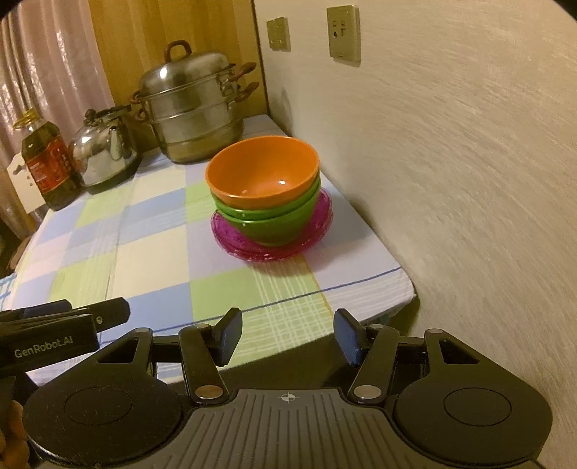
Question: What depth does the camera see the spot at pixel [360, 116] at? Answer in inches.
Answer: 13.9 in

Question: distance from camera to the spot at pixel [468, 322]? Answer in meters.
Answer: 0.243 m

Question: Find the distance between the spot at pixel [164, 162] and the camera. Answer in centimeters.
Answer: 73.0 cm

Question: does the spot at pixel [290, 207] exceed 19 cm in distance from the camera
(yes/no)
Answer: Yes

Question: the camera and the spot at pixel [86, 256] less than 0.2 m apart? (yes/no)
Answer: No

